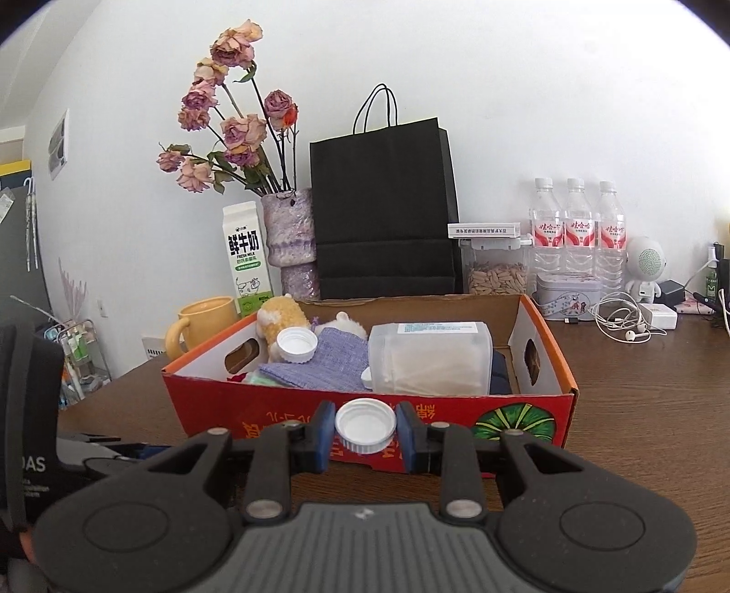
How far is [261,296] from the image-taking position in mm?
656

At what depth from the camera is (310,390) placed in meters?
0.218

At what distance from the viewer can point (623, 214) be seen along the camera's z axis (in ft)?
1.455

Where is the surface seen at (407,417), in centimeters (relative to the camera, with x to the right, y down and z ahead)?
(1.4, 3.0, 11.4)

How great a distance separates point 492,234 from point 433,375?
0.293 m

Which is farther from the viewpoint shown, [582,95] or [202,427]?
[582,95]

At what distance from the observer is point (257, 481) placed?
0.064 m

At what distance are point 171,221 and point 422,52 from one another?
860 mm

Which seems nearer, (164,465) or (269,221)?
(164,465)

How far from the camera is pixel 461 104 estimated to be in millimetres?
521

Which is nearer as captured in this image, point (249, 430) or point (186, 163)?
point (249, 430)

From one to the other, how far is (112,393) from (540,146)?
2.705ft

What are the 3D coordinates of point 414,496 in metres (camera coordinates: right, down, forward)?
(0.032, 0.112, 0.206)

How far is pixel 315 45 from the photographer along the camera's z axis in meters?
0.562

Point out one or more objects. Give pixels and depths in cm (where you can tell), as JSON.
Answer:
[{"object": "white bottle cap", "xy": [365, 425], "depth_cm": 12.4}, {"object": "black paper bag", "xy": [383, 215], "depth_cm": 55.4}, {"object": "clear plastic container", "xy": [431, 361]}]

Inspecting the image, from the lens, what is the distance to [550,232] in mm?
505

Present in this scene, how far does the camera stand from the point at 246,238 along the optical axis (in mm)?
615

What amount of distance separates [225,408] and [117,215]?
4.220 ft
